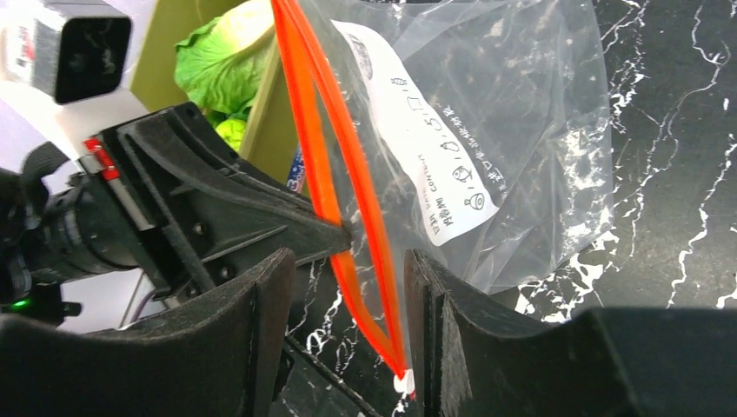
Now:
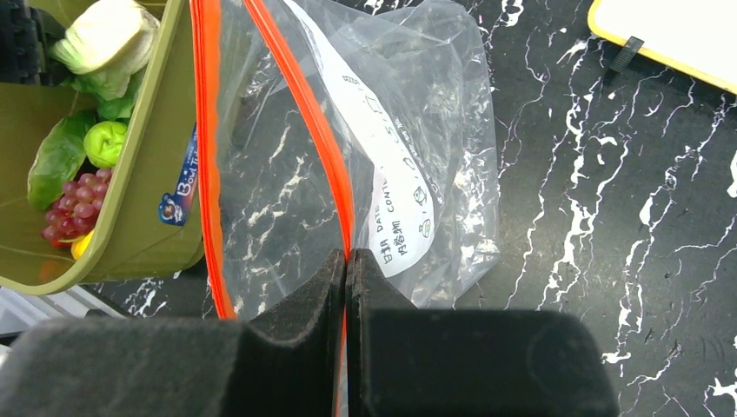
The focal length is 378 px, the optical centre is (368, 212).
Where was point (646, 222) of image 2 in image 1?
out of view
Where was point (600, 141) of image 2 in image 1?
out of view
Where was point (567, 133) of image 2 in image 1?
out of view
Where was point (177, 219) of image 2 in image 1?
hidden
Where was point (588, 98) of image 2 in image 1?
out of view
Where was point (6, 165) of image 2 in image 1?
hidden
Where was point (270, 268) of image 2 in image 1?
hidden
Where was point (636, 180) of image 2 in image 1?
out of view
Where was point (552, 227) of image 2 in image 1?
[717, 251]
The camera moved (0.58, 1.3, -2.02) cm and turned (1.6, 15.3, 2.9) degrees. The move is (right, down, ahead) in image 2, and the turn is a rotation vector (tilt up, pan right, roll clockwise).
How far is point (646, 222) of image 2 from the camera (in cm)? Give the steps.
Match in image 1: out of view, so can't triangulate
Depth by eye ≈ 35.2 cm
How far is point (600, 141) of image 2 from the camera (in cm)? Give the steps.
Match in image 1: out of view, so can't triangulate
Depth by eye ≈ 37.6 cm
